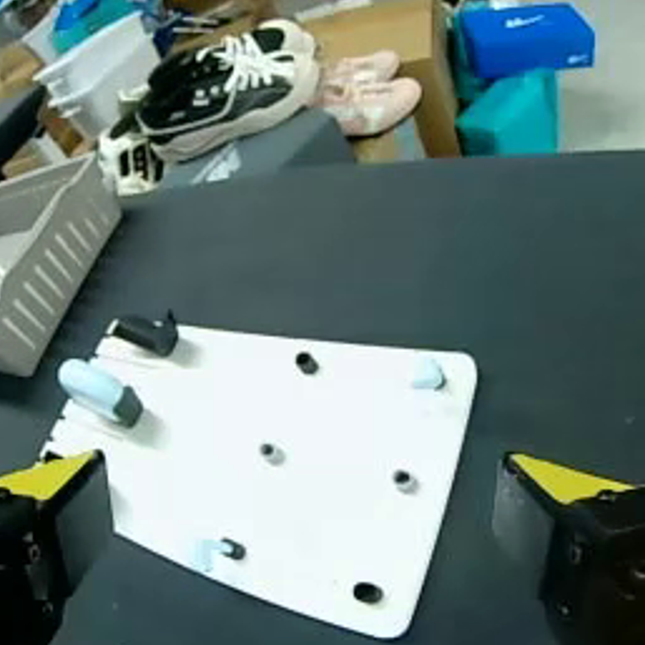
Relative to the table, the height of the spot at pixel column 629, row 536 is 7.3 inches.
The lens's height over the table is 10.4 inches.
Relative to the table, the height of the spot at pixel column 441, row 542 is 0.0 inches.
